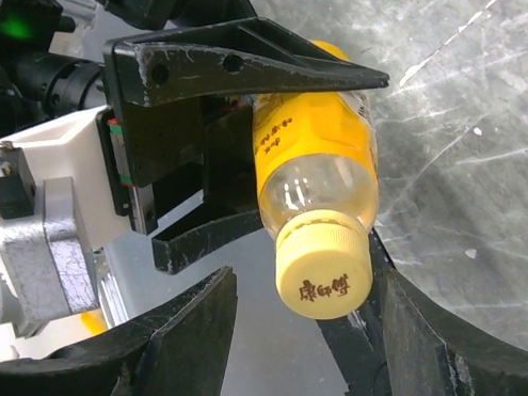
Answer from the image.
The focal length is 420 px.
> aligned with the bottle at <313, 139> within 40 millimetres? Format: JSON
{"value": true}
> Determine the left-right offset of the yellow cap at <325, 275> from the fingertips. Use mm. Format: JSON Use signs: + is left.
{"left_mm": -6}
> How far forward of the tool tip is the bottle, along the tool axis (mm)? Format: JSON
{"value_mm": 47}
